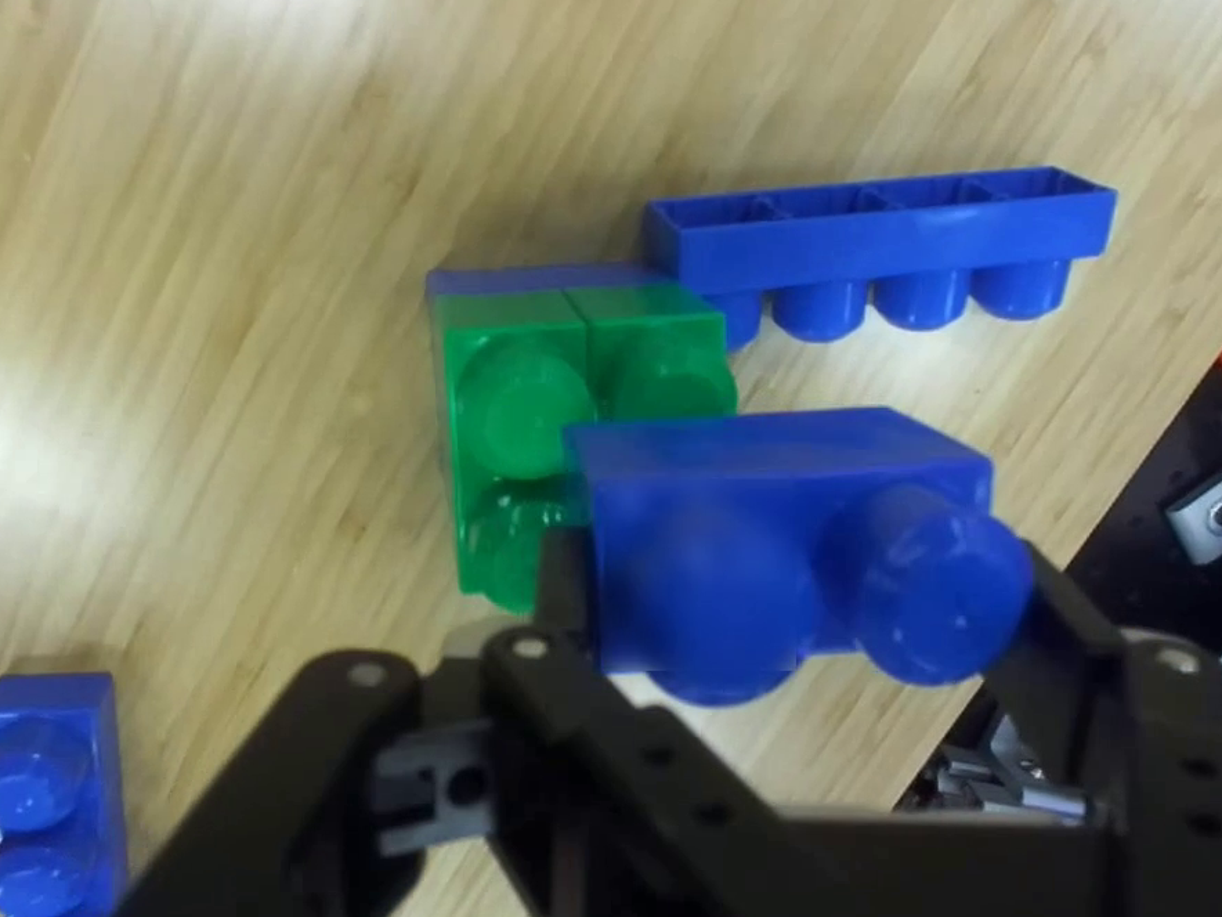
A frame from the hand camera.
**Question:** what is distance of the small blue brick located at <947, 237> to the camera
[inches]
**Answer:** 11 in

